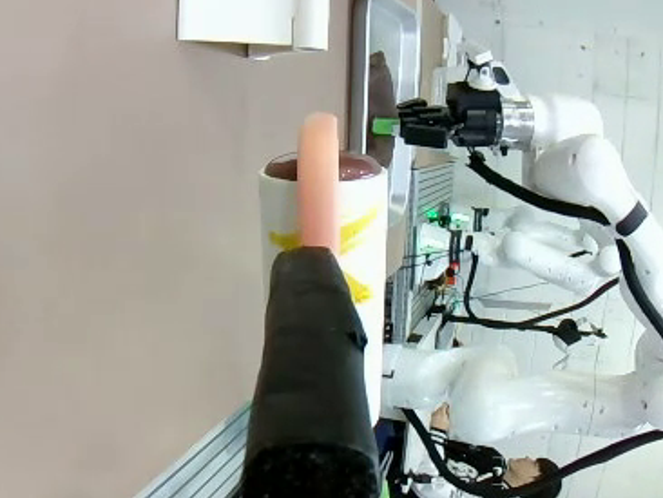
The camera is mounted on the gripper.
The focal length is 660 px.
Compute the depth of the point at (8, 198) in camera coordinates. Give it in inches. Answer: Approximately 12.5 in.
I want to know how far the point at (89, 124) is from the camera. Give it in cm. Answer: Approximately 37.6 cm.
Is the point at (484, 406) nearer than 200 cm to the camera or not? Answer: Yes.
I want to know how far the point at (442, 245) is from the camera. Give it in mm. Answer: Approximately 2283 mm.
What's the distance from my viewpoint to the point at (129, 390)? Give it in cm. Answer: Approximately 44.1 cm.
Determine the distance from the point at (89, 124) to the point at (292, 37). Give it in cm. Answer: Approximately 17.7 cm.
